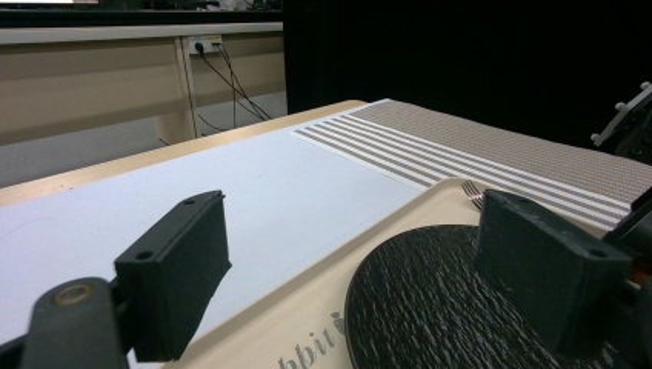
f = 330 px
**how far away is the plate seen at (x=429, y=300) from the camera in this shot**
I'd estimate 22.4 centimetres.

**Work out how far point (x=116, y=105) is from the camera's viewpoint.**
It's 127.0 centimetres away.

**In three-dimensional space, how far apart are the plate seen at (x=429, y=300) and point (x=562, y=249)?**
They're about 16.6 centimetres apart.

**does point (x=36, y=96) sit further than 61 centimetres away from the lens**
Yes.

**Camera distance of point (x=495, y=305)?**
That's 22.2 centimetres.

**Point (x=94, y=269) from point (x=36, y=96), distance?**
About 118.1 centimetres, straight-line.

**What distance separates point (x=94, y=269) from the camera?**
It's about 26.7 centimetres away.

